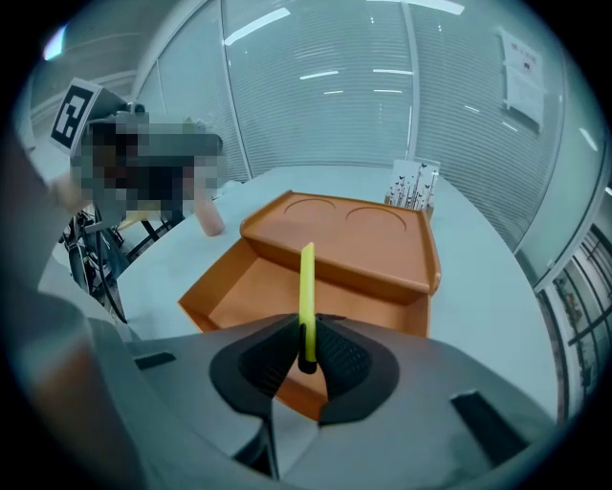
Q: Which has the lower depth value, the utility knife at (x=307, y=286) or the open orange box at (x=239, y=293)?
A: The utility knife.
Q: Depth estimate for the surface at (x=301, y=325), please.
A: ~105 millimeters.
Q: Please report the distance between the lens and the surface at (x=328, y=185).
A: ~514 millimeters.
Q: depth of the surface at (x=208, y=249)
A: ~303 millimeters.
